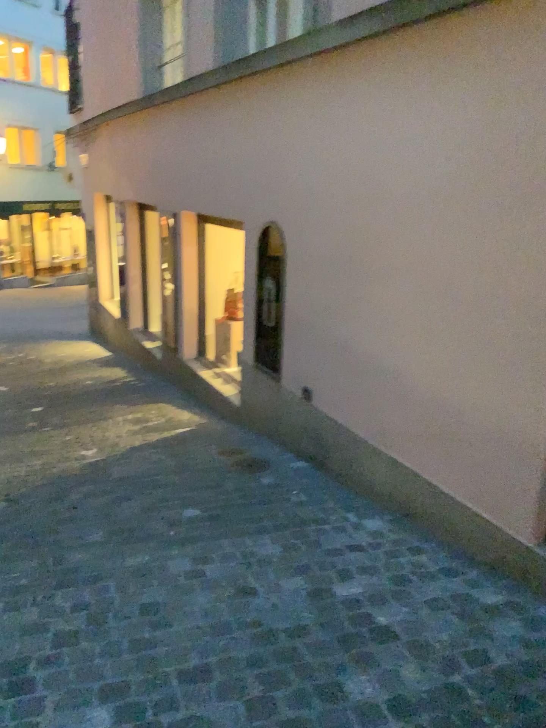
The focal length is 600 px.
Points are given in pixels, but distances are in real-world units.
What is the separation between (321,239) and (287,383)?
1.13m

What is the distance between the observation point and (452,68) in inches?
99.8

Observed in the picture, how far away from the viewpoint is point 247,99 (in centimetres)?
448

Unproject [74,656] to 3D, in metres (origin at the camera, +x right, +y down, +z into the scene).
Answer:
(-0.66, 1.01, 2.02)

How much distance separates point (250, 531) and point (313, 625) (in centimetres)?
82

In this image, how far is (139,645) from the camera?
2059mm

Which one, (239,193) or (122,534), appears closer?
(122,534)

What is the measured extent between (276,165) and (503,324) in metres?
2.25

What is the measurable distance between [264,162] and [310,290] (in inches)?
43.2

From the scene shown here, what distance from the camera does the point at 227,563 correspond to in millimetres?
2607

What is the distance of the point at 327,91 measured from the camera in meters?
3.43

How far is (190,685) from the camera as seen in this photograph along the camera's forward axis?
6.11 ft

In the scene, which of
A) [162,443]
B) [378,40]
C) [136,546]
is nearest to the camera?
[136,546]

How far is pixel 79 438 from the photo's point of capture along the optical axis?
4473 mm

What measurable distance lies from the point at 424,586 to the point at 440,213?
157 cm

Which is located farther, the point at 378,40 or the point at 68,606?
the point at 378,40

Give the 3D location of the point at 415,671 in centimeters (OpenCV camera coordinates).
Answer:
(45, 99, 189)

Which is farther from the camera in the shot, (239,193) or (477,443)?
(239,193)

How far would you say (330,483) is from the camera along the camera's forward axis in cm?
353

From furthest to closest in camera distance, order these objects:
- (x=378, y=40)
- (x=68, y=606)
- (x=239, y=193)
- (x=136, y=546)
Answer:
(x=239, y=193) > (x=378, y=40) > (x=136, y=546) > (x=68, y=606)

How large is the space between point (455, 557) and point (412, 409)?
73 cm

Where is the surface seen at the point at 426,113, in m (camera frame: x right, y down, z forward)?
(0.69, -1.08, 2.69)

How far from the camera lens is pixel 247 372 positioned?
4844 millimetres
